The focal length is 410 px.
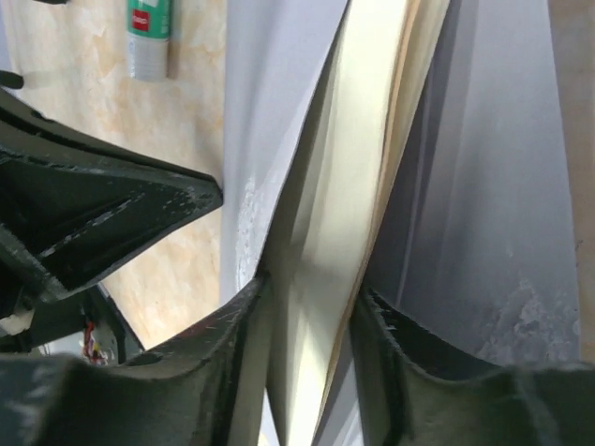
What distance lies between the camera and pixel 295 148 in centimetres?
12.9

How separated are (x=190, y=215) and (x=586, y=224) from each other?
0.521 ft

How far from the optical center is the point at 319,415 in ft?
0.457

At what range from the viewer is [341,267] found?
12.1 cm

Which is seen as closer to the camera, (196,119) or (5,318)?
(5,318)

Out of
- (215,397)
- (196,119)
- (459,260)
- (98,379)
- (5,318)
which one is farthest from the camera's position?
(196,119)

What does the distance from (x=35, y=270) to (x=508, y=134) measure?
0.180 m

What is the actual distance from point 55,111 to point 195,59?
29.5cm

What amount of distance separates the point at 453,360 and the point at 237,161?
12.1 cm

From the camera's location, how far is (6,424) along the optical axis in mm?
31

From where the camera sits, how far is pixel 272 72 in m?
0.135

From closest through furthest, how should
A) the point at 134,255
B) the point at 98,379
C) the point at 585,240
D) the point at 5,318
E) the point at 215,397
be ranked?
the point at 98,379
the point at 215,397
the point at 585,240
the point at 5,318
the point at 134,255

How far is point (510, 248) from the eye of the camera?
0.104 m

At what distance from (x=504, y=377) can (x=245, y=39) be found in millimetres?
142

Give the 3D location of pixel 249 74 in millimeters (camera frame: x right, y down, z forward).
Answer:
(-17, -53, 147)

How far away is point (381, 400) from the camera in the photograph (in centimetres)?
7.9

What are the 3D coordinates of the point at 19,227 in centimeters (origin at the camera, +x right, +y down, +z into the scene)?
(-11.0, 0.2, 16.5)

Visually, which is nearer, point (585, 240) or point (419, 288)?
point (585, 240)

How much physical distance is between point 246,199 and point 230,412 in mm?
99

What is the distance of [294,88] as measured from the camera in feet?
0.415

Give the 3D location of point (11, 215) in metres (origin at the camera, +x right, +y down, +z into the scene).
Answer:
(-0.112, -0.003, 0.164)

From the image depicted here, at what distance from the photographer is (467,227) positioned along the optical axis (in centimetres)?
11.2
